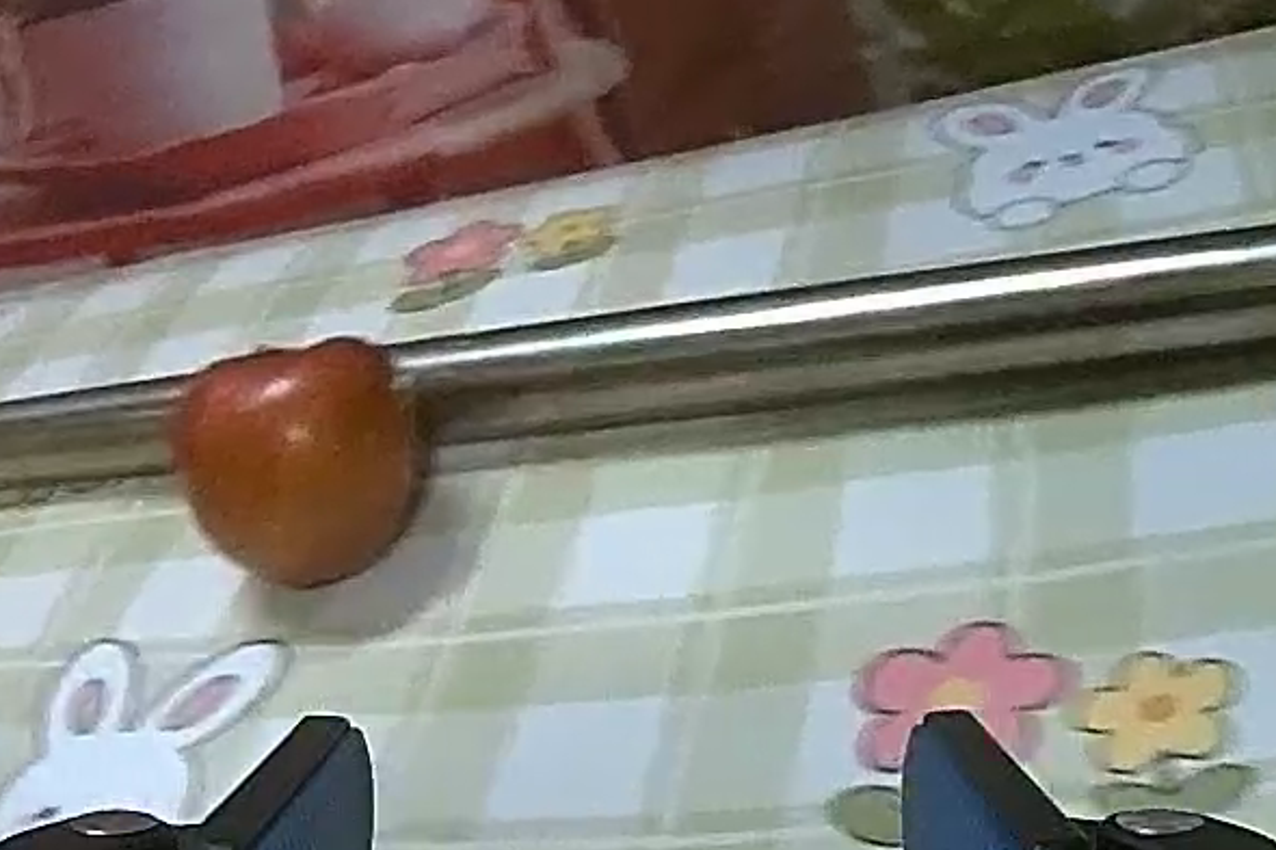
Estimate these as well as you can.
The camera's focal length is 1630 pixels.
- the apple located at 293,444 width estimate: 2.3 inches
- range to the apple located at 293,444: 14.7 inches
